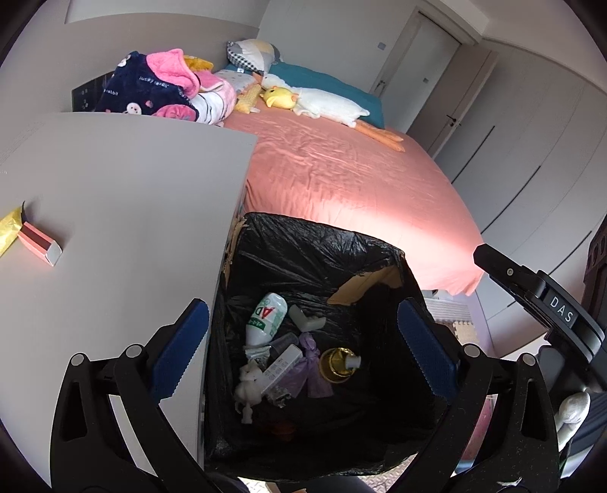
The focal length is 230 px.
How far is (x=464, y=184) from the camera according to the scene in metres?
2.010

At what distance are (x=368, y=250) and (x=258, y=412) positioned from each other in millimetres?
365

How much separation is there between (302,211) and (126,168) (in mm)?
663

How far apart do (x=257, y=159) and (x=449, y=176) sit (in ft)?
7.756

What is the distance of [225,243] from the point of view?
20.9 centimetres

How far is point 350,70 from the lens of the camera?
2.256 metres

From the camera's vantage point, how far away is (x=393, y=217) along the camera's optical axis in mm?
926

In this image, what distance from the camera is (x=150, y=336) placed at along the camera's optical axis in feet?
0.433

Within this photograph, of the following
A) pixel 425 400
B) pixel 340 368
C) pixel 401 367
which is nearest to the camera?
pixel 425 400

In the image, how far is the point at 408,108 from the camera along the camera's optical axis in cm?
346.7

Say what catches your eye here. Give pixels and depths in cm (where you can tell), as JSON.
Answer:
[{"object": "yellow wrapper", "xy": [7, 229]}, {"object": "gold lid", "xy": [336, 364], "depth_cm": 43.6}, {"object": "pink sheet", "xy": [341, 170], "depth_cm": 99.7}, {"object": "purple wrapper", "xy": [312, 375], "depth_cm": 41.3}, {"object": "small pink box", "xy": [39, 242]}, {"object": "white bottle", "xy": [265, 318], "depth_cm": 43.8}]

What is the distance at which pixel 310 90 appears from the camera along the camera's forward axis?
1.317 m

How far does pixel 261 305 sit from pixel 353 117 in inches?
56.56

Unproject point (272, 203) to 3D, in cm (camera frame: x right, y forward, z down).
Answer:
(-11.0, 80.6, -13.6)

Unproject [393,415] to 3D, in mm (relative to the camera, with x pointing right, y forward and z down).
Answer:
(175, 341, 340)

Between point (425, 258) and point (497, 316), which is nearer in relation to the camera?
point (425, 258)

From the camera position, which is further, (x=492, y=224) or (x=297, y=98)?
(x=492, y=224)

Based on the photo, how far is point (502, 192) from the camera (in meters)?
1.523
